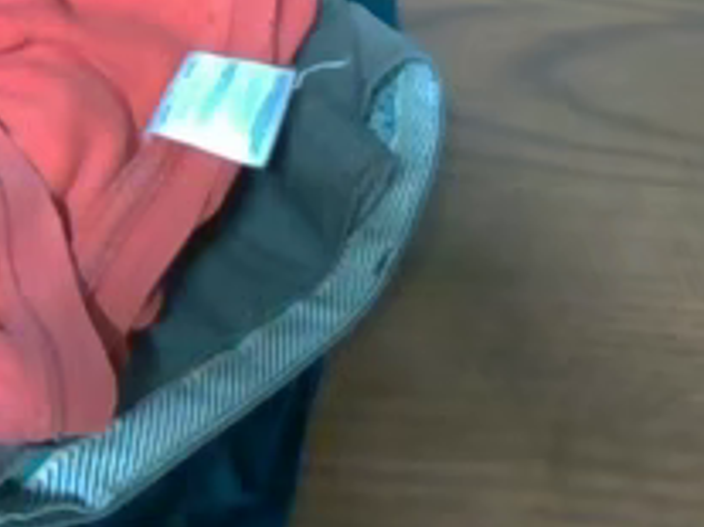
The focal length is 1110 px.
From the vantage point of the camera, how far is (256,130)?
33.2 cm

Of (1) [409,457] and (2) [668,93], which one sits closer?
(1) [409,457]

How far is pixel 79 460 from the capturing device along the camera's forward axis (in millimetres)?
288

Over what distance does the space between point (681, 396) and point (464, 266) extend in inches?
3.86

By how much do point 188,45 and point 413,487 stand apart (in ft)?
0.54

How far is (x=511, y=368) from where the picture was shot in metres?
0.41

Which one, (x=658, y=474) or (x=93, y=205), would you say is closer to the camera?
(x=93, y=205)

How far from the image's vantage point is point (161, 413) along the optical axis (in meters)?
0.30

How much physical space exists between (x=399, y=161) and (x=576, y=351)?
110 mm

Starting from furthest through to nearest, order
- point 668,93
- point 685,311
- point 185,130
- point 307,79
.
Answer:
point 668,93 > point 685,311 > point 307,79 > point 185,130

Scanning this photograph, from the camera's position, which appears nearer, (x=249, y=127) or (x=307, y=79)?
(x=249, y=127)

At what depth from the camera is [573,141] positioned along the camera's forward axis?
0.46 metres

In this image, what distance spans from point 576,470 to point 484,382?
47 millimetres

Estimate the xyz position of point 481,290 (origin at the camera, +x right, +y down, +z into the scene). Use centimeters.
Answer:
(5.1, 1.1, 42.8)

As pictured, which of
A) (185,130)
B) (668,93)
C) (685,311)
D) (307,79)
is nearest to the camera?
(185,130)

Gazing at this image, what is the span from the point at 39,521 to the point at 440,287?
194 mm

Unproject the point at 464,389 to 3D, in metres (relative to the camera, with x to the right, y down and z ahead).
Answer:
(0.042, 0.046, 0.408)

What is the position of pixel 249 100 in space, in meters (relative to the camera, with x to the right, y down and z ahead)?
(-0.028, -0.048, 0.335)

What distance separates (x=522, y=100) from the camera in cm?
47.5

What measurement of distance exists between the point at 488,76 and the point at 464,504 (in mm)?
192

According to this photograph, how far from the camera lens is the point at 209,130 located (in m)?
0.33

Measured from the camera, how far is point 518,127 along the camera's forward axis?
0.47 metres

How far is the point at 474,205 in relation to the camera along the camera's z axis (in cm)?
44.8
